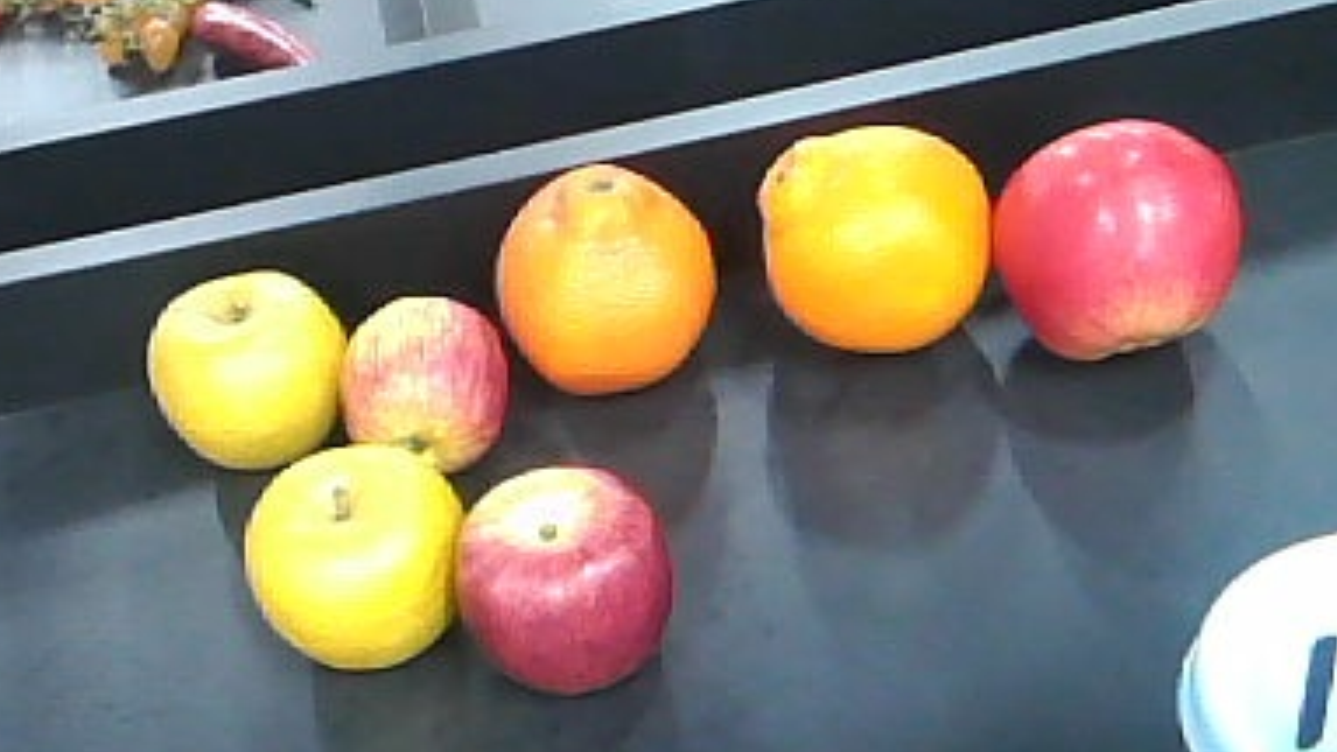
(1) Would nudging the camera leftward bring the dark red apple closer to the middle of the view?
Solution: no
(2) Starting from the centre of the picture, which direction leads toward the dark red apple, left or right?
Solution: right
